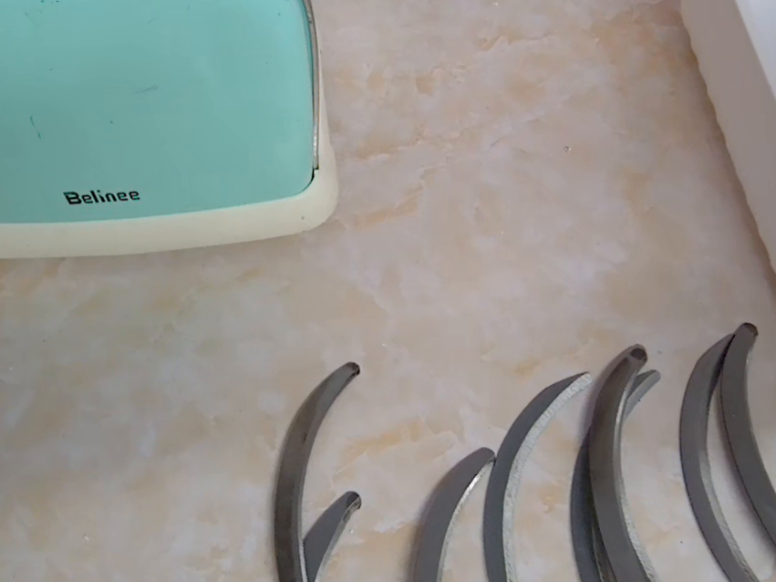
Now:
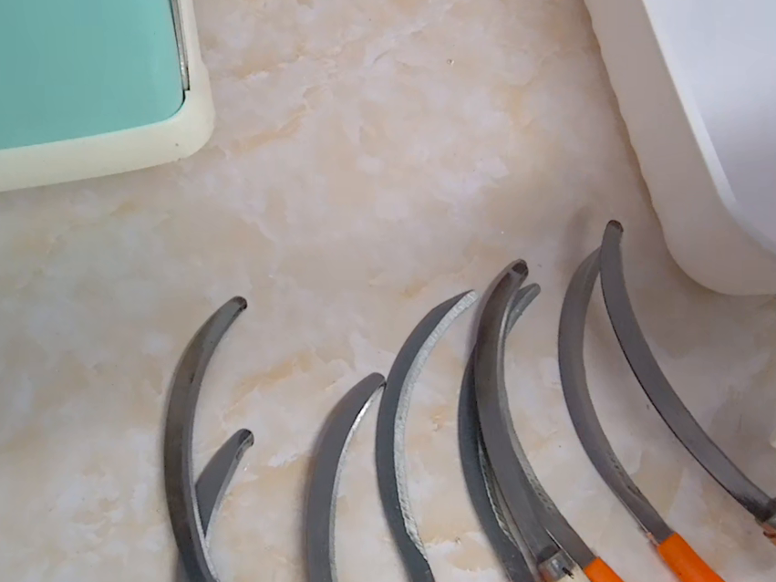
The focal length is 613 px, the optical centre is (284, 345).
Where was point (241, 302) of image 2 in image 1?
[353, 368]
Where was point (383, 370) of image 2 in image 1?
[493, 446]
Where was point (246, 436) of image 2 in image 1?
[354, 499]
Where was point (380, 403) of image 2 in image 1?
[489, 479]
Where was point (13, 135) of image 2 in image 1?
[161, 204]
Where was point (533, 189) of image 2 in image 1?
[653, 275]
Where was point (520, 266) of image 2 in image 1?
[638, 352]
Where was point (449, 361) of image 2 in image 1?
[561, 443]
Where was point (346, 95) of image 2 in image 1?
[462, 178]
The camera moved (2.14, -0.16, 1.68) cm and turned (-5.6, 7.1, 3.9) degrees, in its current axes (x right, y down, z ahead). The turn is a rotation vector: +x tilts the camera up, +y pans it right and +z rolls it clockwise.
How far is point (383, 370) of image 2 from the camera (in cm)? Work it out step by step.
In image 1: (493, 446)
Lens distortion: small
Corrected for the turn = (493, 446) rotated by (5.6, -7.1, -3.9) degrees = (414, 372)
Parallax in x = 414 - 383 = 31 px
Pixels from centre = 414 - 284 = 130 px
Depth = (focal length × move right - pixels from centre × move ahead) / parallax = (613 × 2.14 - 130 × 1.68) / 31 = (1311.82 - 218.4) / 31 = 1093.42 / 31 = 35.3 cm
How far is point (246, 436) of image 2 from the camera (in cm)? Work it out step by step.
In image 1: (354, 499)
Lens distortion: small, but non-square pixels can throw off triangulation
Depth ≈ 33.6 cm
